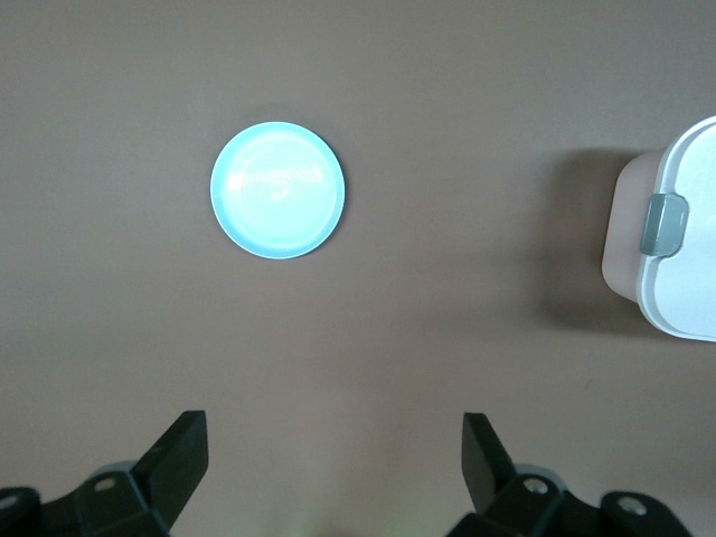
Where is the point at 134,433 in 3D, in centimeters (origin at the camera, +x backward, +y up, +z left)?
(-67.5, -25.1, 35.6)

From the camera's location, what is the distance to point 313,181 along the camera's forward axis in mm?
602

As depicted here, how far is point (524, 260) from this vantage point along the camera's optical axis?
0.62 m

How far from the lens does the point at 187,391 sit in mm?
661

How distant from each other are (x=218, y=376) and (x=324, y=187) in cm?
32.6

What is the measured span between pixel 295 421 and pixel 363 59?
531 mm

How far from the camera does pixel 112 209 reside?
621 millimetres

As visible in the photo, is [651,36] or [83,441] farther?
[83,441]

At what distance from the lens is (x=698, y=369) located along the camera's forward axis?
63.5 cm

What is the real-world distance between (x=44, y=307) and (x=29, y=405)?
0.16m

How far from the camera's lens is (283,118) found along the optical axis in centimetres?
59.6

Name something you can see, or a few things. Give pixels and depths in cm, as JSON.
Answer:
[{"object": "white lidded box", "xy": [682, 241], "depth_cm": 44.9}, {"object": "blue plate", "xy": [278, 191], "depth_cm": 60.7}]

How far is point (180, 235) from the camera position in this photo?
2.050 feet

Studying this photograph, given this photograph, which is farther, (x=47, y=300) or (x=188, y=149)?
(x=47, y=300)

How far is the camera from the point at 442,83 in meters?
0.58

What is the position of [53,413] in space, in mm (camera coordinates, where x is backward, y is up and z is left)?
(-673, -219, 483)

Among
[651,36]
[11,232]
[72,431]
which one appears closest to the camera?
[651,36]

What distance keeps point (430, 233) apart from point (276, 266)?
0.738ft
